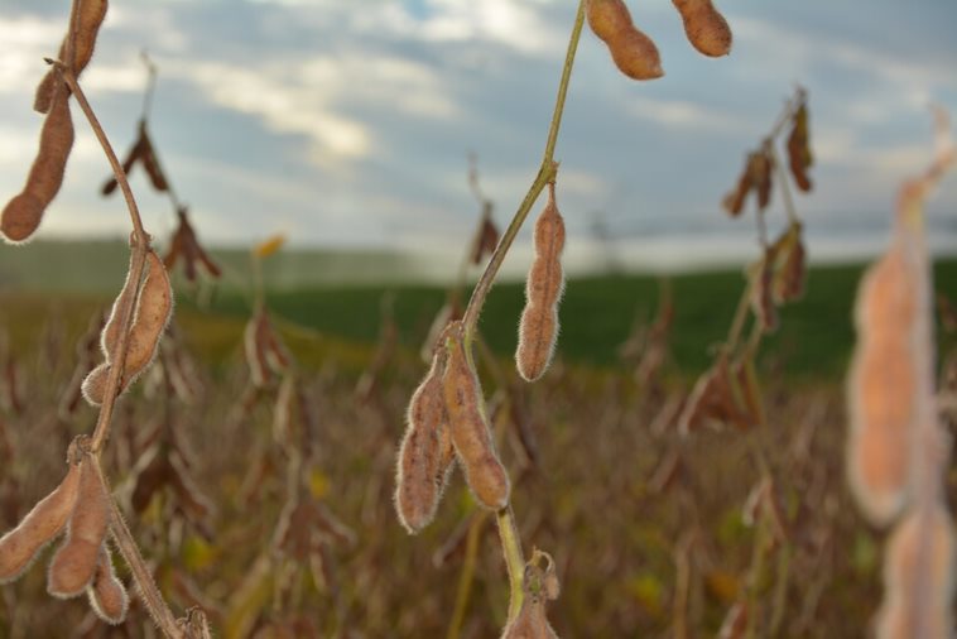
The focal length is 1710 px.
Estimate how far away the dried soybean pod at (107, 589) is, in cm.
45.6
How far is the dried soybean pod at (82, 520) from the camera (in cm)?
43.4
